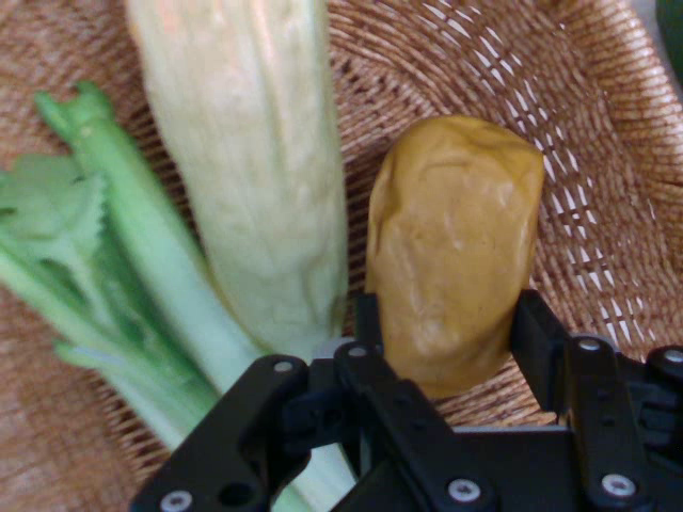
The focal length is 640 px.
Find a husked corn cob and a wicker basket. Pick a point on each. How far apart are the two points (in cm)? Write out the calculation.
Husked corn cob: pixel (256, 180), depth ≈ 18.3 cm
Wicker basket: pixel (597, 129), depth ≈ 19.9 cm
Difference in the image plane ≈ 10.4 cm
Depth difference = 19.9 - 18.3 = 1.6 cm
Straight-line distance = sqrt(difference in the image plane^2 + depth difference^2) = sqrt(10.4^2 + 1.6^2) = 10.5 cm
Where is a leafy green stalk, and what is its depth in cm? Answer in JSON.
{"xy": [106, 257], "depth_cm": 21.4}
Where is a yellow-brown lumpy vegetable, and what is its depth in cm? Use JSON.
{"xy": [454, 245], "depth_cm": 18.7}
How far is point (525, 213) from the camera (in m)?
0.187
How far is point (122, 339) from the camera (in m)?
0.210
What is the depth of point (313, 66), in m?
0.174
